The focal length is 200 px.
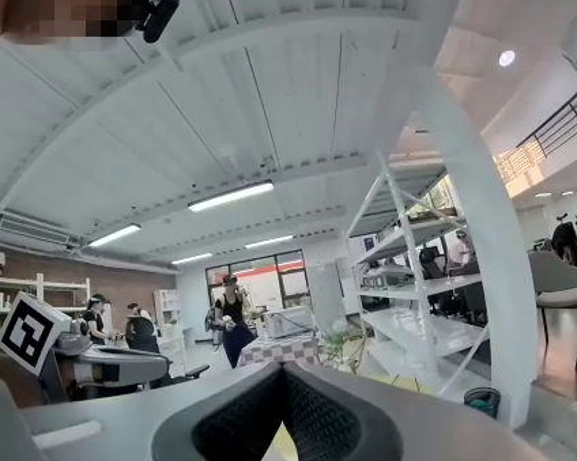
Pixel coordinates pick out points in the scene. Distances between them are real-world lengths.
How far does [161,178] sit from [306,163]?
1.996 meters

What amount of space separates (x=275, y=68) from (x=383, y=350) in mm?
3394

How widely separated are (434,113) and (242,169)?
2241 mm

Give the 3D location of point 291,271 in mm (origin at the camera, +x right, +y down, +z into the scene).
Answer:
(83, 962, 4774)

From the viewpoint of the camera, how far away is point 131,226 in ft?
8.889

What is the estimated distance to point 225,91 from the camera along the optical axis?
162.7 cm

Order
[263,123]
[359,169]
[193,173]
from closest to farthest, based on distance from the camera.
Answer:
1. [263,123]
2. [193,173]
3. [359,169]

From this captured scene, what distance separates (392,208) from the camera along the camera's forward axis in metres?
2.145

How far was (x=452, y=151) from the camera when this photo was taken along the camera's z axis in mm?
1161

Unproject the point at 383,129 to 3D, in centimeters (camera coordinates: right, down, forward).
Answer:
(106.5, -116.4, 216.2)

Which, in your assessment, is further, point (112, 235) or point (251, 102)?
point (112, 235)

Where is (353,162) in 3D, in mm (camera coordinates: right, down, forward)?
(919, -985, 2864)

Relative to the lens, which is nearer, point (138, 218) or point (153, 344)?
point (153, 344)

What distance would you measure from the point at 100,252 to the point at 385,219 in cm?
570.8

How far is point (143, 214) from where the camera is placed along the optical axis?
120.48 inches

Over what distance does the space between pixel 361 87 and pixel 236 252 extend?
4069 millimetres

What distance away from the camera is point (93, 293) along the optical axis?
3.369m

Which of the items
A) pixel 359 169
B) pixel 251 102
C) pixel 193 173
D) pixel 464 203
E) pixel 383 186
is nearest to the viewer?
pixel 464 203

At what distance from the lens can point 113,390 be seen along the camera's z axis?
15.6 cm

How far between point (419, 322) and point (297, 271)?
321.5cm

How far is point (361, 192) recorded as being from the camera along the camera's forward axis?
12.182ft

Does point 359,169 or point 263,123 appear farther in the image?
point 359,169

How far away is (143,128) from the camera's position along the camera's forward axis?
5.544 feet
